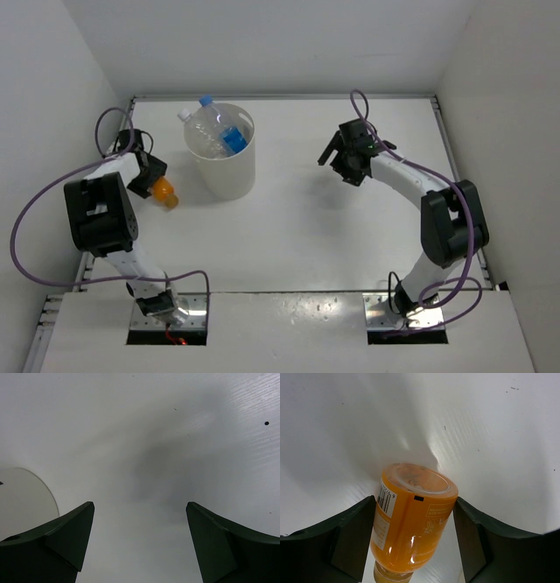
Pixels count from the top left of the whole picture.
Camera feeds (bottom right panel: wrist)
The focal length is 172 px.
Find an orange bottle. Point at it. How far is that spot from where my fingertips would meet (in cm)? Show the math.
Where the fingertips would meet: pixel (413, 499), depth ≈ 14.9 cm
Orange bottle: pixel (411, 521), depth ≈ 11.4 cm
Forward = object depth - fingertip depth = 11.4 - 14.9 = -3.5 cm
Right of the fingertips ≈ 0.0 cm
Down from the fingertips ≈ 1.0 cm
Straight-line distance = sqrt(forward^2 + right^2 + down^2) = sqrt((-3.5)^2 + 0.0^2 + 1.0^2) = 3.6 cm
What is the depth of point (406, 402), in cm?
14.4
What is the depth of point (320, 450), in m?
0.146
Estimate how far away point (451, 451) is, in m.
0.170
